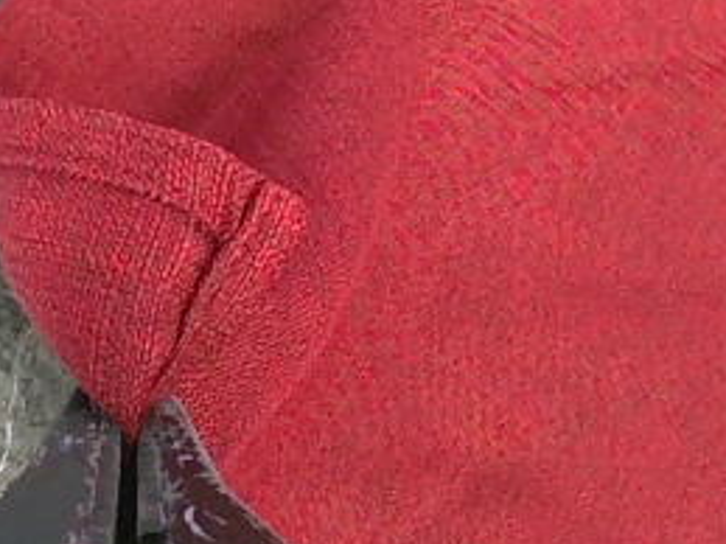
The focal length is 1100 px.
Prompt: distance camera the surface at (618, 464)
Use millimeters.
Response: 353 millimeters

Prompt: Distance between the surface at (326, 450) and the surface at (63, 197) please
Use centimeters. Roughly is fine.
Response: 16 centimeters

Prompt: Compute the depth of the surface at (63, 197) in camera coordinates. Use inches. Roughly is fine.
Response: 7 inches

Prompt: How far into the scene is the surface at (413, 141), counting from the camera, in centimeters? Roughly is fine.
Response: 34 centimeters

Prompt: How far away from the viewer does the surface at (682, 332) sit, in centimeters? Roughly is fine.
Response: 36 centimeters

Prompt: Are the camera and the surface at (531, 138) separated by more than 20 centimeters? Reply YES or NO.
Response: YES

